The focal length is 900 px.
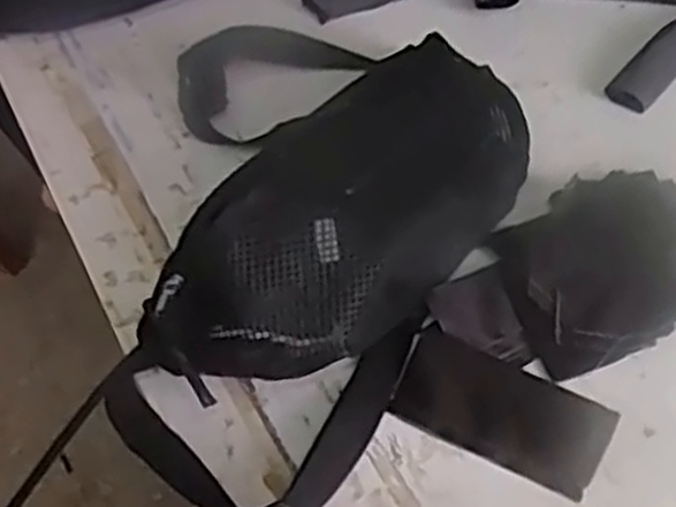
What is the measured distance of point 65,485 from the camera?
1.356m

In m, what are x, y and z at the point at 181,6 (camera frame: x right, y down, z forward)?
(-0.122, -0.195, 0.748)

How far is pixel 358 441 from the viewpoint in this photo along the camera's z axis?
1.534 ft

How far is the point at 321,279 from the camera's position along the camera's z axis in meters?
0.468

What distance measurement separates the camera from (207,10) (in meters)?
0.733

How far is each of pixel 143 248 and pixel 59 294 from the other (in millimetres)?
1121

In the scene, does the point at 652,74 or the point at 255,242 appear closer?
the point at 255,242

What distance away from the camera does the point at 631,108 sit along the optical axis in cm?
58.4

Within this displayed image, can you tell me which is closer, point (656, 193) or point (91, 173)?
point (656, 193)

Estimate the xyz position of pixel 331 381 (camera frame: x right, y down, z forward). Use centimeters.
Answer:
(-0.3, 7.2, 50.2)

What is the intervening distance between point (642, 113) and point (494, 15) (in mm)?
146

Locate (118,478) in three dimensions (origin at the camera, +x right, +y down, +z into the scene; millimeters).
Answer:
(-322, 335, 1356)

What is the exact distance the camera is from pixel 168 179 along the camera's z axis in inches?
24.61

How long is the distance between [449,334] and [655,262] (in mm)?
128

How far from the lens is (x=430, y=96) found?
570 mm

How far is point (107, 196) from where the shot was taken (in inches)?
24.46

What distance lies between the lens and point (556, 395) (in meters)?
0.471

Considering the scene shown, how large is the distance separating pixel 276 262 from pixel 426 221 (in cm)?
8.8

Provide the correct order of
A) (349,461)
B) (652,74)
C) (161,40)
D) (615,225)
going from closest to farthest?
(349,461) → (615,225) → (652,74) → (161,40)

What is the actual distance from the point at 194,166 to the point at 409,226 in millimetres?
195

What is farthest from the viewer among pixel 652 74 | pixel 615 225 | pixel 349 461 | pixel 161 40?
pixel 161 40

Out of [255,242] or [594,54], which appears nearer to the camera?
[255,242]

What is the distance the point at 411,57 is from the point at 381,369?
222mm
